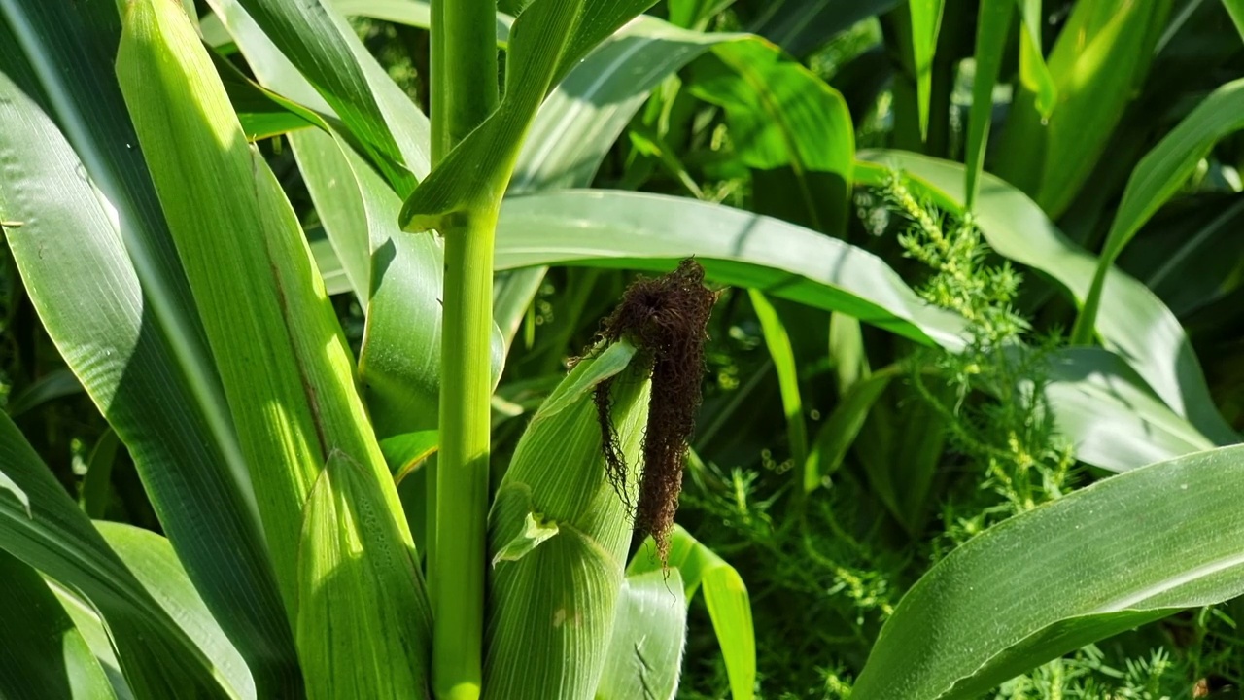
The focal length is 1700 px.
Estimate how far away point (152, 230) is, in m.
0.69
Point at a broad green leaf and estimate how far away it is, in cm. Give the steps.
Position in the image: (719, 253)
Opposite edges: (502, 208), (962, 320)
Apparent span = sqrt((962 - 502)^2 + (320 - 208)^2) = 473 px
Real span: about 23.0 cm
Distance = focal length * real span / apparent span = 1700 * 23.0 / 473 = 82.7 cm
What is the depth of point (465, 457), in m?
0.60
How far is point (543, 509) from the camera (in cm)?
59.3
